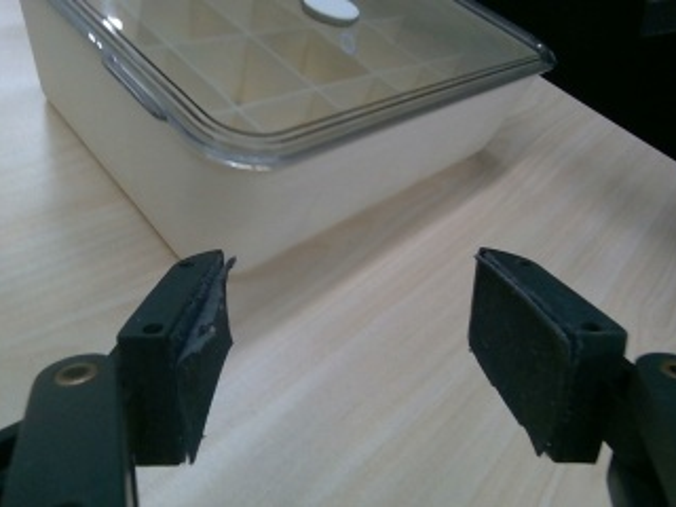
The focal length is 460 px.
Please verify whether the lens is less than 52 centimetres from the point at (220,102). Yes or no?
Yes.
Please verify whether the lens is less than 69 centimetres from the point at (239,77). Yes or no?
Yes.
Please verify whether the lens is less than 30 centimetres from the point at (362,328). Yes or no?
Yes.
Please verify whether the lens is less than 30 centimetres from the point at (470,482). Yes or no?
Yes.
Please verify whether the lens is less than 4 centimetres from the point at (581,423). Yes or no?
No.
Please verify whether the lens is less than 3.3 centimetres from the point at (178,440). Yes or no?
No.
